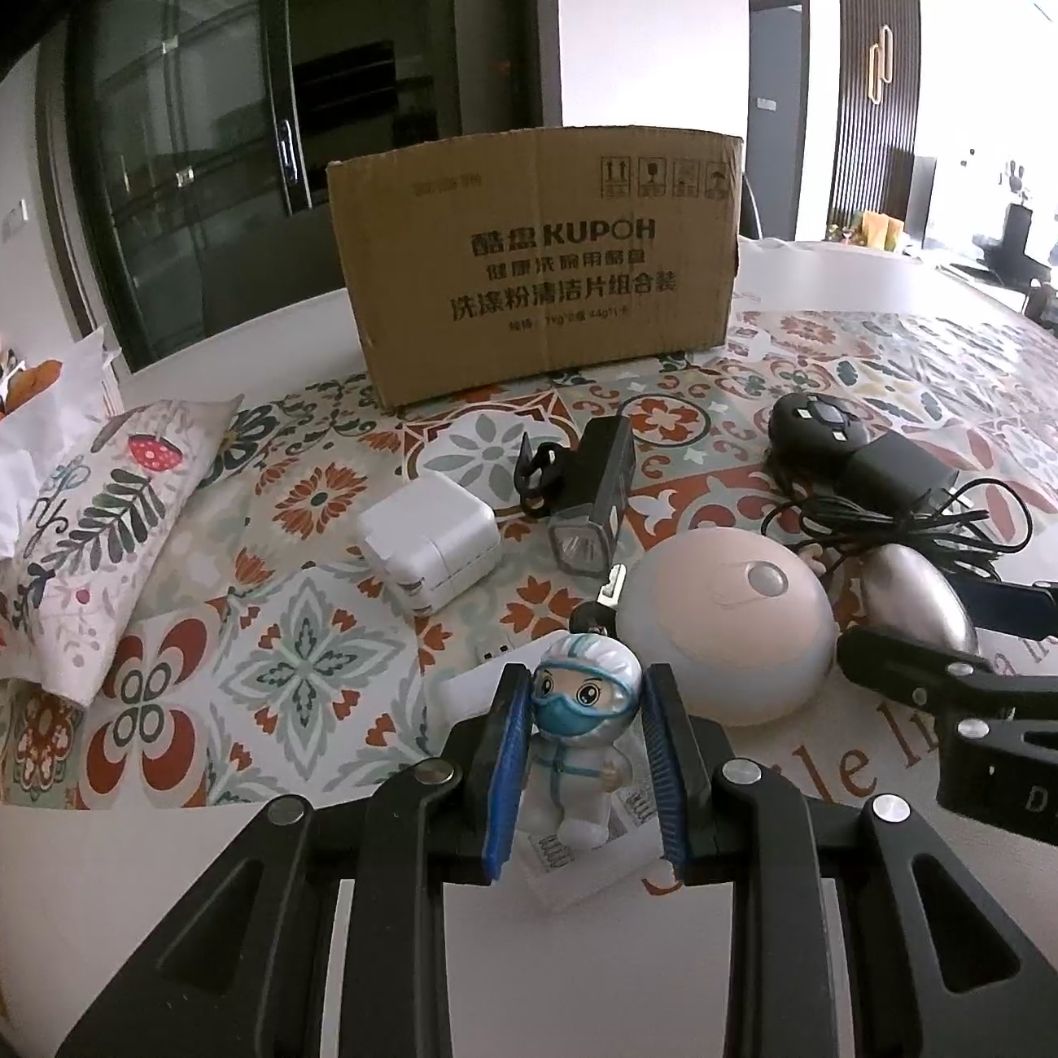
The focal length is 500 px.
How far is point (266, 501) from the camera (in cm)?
23.1
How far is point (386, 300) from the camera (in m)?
0.221
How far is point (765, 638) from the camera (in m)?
0.134
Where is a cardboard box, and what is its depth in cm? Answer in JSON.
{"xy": [499, 255], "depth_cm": 22.5}
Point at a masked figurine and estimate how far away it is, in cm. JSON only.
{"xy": [589, 677], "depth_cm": 10.8}
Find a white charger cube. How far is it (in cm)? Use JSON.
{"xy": [430, 538], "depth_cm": 16.7}
